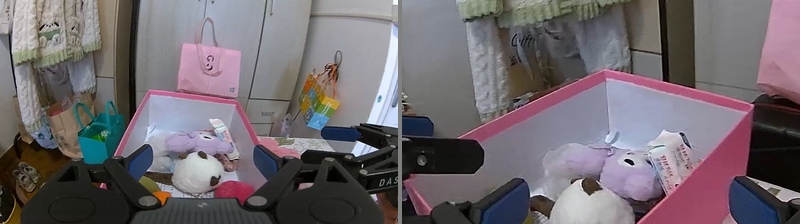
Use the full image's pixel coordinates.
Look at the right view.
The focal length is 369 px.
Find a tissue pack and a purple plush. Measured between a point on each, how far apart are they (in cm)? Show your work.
Tissue pack: pixel (672, 156), depth ≈ 32.2 cm
Purple plush: pixel (623, 168), depth ≈ 31.6 cm
Difference across the image ≈ 4.5 cm
Depth difference = 32.2 - 31.6 = 0.6 cm
Total distance = √(difference across the image² + depth difference²) = √(4.5² + 0.6²) = 4.5 cm
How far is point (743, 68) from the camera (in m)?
1.032
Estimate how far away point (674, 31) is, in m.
1.295
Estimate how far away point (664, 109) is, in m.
0.433
